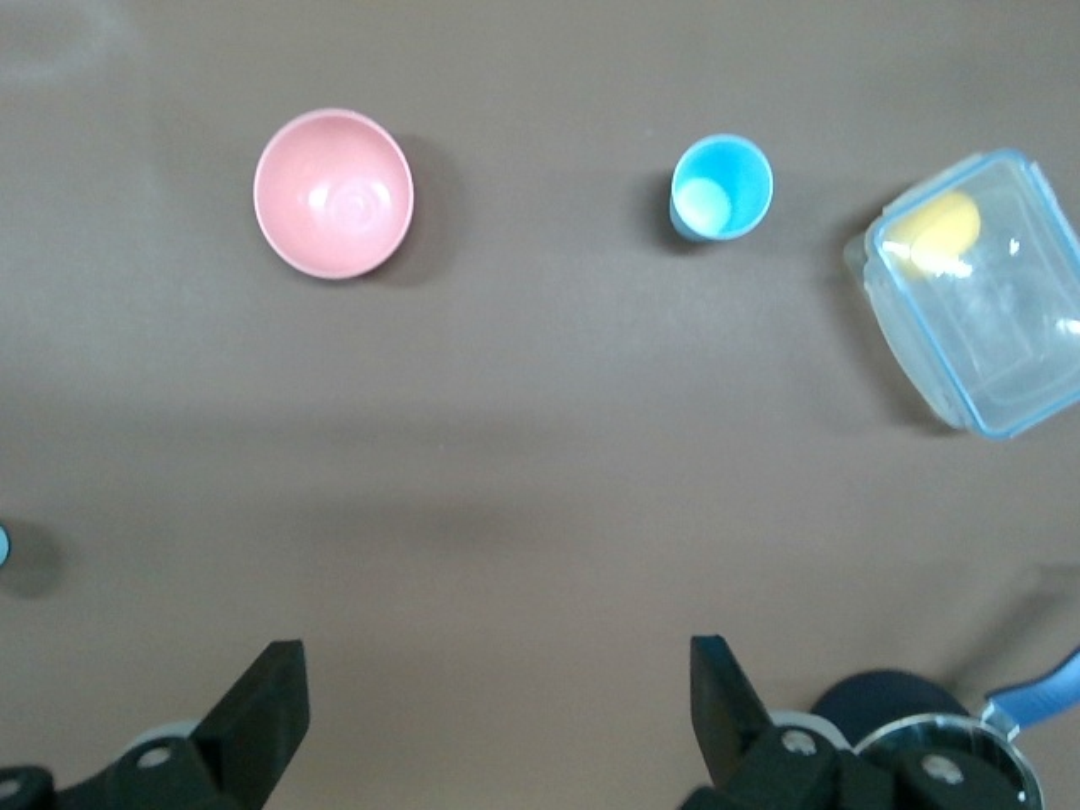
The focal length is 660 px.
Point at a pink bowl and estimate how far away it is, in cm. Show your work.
Position in the image: (331, 176)
Endpoints: (275, 135), (392, 251)
Size in pixels = √((392 - 275)² + (251 - 135)²) = 165 px
Physical size ≈ 13.2 cm
Depth = focal length × physical size / size in pixels = 660 × 13.2 / 165 = 52.8 cm
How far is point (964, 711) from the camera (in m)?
0.552
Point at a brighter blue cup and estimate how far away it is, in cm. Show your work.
Position in the image: (721, 181)
Endpoints: (672, 187), (772, 187)
Size in pixels = 772 - 672 = 100 px
Physical size ≈ 8.5 cm
Depth = focal length × physical size / size in pixels = 660 × 8.5 / 100 = 56.1 cm
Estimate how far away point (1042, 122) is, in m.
0.552
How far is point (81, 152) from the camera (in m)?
0.588
